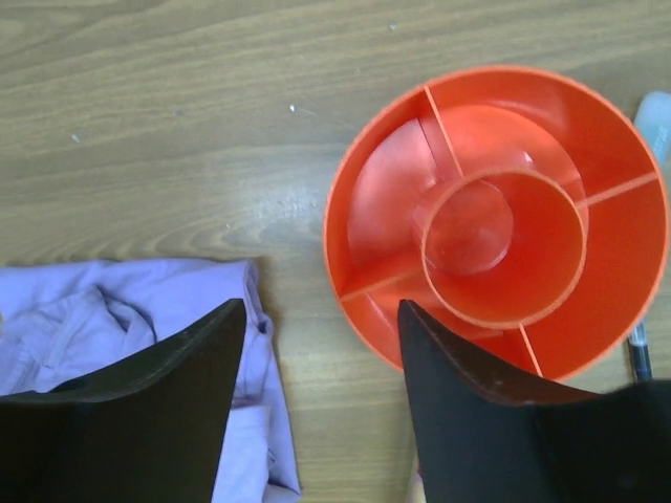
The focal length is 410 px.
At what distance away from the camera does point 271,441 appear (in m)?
0.294

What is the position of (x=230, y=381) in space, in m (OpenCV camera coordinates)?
(-0.033, 0.039, 0.126)

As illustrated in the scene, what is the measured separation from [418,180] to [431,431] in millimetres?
175

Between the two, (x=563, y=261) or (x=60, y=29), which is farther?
(x=60, y=29)

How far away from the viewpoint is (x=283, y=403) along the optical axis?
0.973 feet

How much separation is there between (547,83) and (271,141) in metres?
0.170

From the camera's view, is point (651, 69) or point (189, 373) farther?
point (651, 69)

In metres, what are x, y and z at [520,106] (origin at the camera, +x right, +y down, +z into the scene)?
(0.096, -0.079, 0.214)

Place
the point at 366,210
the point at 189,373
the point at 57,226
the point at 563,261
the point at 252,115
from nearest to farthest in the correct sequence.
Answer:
the point at 189,373, the point at 563,261, the point at 366,210, the point at 252,115, the point at 57,226

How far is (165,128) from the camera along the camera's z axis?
0.925 feet

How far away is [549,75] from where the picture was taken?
0.554ft

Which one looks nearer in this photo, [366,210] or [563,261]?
[563,261]

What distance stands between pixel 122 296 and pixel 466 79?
0.846 ft

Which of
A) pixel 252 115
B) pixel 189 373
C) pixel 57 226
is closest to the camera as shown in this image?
pixel 189 373

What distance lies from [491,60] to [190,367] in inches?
10.27

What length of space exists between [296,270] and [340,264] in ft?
0.273

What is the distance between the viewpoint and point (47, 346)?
28.5 cm

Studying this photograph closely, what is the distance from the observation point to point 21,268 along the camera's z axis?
291 millimetres

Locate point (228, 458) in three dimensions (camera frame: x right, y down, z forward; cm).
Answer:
(-7.0, 12.9, 26.0)

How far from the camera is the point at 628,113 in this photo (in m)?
0.259

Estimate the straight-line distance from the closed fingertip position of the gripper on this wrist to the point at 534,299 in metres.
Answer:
0.095

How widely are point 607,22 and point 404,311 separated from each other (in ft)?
0.817

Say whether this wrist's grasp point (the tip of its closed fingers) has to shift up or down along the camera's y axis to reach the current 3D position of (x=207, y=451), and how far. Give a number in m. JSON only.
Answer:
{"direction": "down", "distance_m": 0.031}

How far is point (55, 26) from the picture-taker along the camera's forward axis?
0.912 ft

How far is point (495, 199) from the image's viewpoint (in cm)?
24.2

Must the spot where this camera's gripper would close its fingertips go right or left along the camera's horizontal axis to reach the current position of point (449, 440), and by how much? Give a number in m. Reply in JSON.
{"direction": "right", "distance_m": 0.028}

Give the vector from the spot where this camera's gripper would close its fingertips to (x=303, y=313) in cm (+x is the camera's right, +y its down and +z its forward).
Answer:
(-1.8, 2.2, 14.3)
